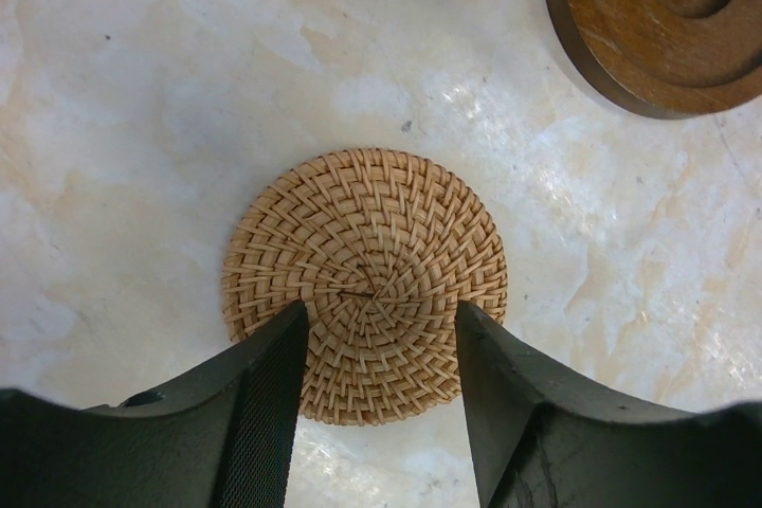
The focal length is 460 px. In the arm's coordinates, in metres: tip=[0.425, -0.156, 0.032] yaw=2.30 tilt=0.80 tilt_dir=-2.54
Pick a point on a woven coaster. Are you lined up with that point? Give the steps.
Woven coaster: pixel (366, 238)
Going straight down, the gripper lands at: (379, 309)
Gap right in the image ~ -0.005 m
Gap up in the image ~ 0.023 m
Image right, in the arm's axes = (cos(yaw), sin(yaw)) = (cos(2.30), sin(2.30)) = (-0.666, 0.746)
Image up, in the arm's axes = (-sin(yaw), cos(yaw)) = (-0.746, -0.666)
Move = gap right * image right + gap up * image up = -0.005 * (-0.666, 0.746) + 0.023 * (-0.746, -0.666) = (-0.014, -0.019) m
Goal = tip + move = (0.425, -0.156) + (-0.014, -0.019) = (0.411, -0.175) m
Length of the move = sqrt((-0.014)**2 + (-0.019)**2) = 0.024 m
Lined up (within 0.02 m)? 0.024 >= 0.02, so no
